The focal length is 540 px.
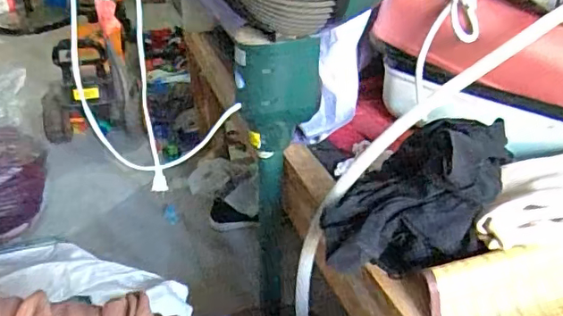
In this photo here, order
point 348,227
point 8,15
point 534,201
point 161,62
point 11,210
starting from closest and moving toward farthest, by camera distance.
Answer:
point 534,201, point 348,227, point 11,210, point 161,62, point 8,15

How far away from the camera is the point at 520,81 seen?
711mm

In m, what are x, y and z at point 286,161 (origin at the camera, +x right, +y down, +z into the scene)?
(0.007, 0.005, 0.808)

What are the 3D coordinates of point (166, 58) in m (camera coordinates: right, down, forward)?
(-0.467, -0.405, 2.187)

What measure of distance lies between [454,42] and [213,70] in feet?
2.416

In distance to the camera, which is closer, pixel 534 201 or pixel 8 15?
pixel 534 201

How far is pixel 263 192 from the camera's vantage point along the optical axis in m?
1.398

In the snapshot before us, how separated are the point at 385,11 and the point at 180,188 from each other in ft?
2.932

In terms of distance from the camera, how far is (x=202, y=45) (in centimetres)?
129.8

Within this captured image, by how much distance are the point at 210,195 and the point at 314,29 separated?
0.845 m

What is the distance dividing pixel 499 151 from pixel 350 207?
0.187m

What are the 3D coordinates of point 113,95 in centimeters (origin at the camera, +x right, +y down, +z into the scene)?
(-52.8, -19.5, 168.7)

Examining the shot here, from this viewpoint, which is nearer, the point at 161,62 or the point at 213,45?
the point at 213,45

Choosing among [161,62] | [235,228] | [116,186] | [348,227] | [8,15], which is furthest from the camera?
[8,15]

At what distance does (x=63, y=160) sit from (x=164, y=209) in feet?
1.324

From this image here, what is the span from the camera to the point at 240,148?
5.395 ft

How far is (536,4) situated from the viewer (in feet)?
2.351

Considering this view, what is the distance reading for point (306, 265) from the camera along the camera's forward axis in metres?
0.712

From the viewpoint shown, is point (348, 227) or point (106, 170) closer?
point (348, 227)

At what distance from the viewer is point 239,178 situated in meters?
1.427

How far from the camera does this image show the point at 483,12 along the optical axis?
0.748m

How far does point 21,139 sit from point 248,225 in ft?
2.014

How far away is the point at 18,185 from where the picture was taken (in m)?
1.262
